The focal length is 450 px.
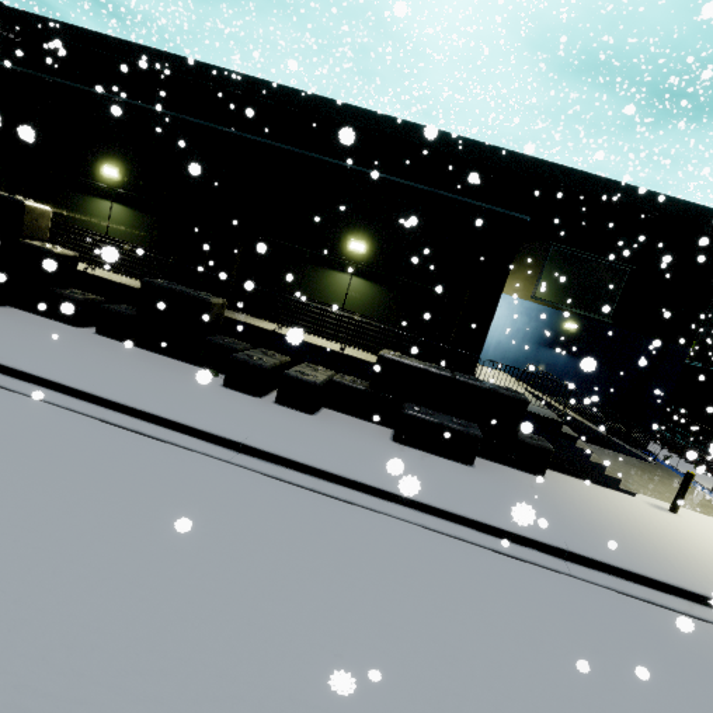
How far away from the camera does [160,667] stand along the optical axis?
3.67m

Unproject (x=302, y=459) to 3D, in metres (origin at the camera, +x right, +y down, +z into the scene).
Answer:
(-0.94, 1.88, 7.97)

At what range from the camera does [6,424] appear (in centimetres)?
700

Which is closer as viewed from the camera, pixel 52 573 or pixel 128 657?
pixel 128 657

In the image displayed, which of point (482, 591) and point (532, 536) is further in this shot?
point (532, 536)

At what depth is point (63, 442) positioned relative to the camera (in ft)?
22.7

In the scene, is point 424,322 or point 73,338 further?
point 424,322

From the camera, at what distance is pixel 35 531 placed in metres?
4.88

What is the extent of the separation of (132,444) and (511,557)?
6.52 meters

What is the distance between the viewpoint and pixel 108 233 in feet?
50.0

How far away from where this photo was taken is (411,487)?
3.09 m

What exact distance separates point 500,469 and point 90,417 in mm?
8795

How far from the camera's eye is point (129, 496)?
19.7 feet

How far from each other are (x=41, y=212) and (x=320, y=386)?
928 cm

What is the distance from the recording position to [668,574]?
24.1 feet

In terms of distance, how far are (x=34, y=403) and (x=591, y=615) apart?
31.3 feet

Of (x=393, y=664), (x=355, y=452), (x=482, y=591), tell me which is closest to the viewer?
(x=393, y=664)

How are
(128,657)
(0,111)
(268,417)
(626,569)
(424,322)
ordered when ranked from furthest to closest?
1. (0,111)
2. (424,322)
3. (268,417)
4. (626,569)
5. (128,657)

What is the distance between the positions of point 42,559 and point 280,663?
8.53ft

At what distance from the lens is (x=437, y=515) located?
7.62 meters

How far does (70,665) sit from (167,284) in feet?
33.6

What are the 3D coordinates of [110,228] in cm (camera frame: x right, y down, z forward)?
(-784, -403, 1520)

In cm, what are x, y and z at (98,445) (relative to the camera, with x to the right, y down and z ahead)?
(-398, 142, 713)
